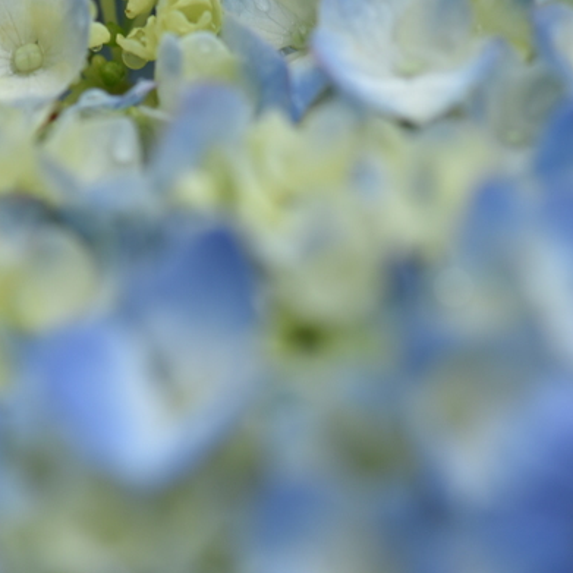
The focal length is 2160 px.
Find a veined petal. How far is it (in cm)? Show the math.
Pixel: (387, 56)
Edges: (320, 5), (465, 97)
Size in pixels = √((465 − 320)² + (97 − 5)²) = 172 px
Actual size ≈ 1.4 cm
Distance = focal length × actual size / size in pixels = 2160 × 1.4 / 172 = 17.6 cm
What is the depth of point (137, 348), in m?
0.16
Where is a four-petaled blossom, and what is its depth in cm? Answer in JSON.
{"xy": [2, 22], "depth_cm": 19.6}
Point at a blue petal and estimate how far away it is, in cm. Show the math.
Pixel: (154, 365)
Edges: (85, 457), (239, 248)
Size in pixels = √((239 − 85)² + (457 − 248)²) = 260 px
Actual size ≈ 1.9 cm
Distance = focal length × actual size / size in pixels = 2160 × 1.9 / 260 = 15.8 cm
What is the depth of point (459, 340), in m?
0.16
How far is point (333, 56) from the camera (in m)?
0.18
